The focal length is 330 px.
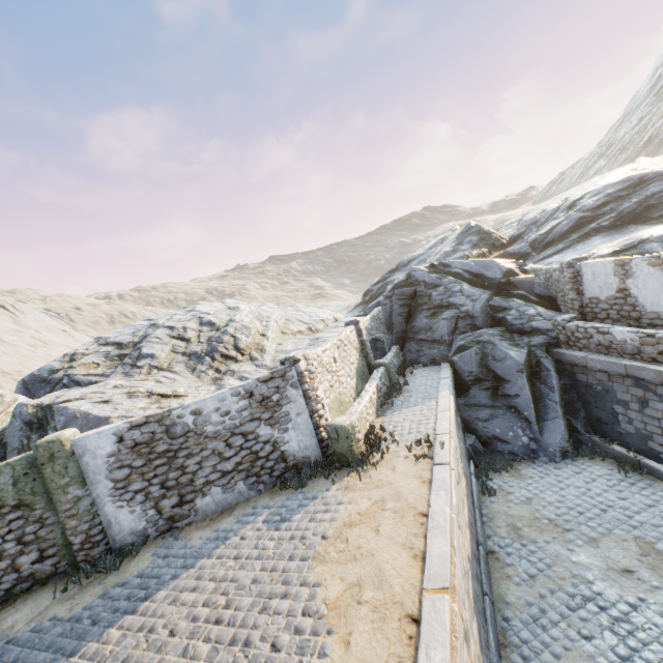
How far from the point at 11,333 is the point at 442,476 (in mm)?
69067

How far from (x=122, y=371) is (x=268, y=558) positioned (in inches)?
454

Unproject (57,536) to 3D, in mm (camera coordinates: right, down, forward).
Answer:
(-6416, 4790, 7762)

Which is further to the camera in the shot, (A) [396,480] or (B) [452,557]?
(A) [396,480]

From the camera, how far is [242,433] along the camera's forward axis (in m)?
8.76

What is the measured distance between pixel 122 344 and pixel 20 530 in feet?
36.5

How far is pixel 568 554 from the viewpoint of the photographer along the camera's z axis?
820cm

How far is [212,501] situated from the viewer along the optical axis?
859 cm

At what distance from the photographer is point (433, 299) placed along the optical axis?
630 inches

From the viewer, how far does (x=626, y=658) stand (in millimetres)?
6000

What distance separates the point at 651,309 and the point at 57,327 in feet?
271

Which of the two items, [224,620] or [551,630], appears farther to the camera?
[551,630]

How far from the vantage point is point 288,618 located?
5.03 metres

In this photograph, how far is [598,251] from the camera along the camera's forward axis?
52.2ft

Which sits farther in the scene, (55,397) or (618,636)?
(55,397)

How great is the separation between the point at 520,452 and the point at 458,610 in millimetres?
9453

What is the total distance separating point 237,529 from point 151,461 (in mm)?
2739

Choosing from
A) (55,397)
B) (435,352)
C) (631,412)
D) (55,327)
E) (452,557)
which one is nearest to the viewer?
(452,557)

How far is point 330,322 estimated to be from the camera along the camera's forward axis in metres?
22.7

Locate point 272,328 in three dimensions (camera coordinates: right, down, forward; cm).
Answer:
(-340, -15, 1927)

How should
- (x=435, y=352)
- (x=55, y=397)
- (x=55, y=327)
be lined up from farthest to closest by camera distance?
(x=55, y=327) → (x=435, y=352) → (x=55, y=397)

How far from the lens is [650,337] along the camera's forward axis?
9.44m

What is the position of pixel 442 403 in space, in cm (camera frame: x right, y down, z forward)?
(362, 234, 1077)
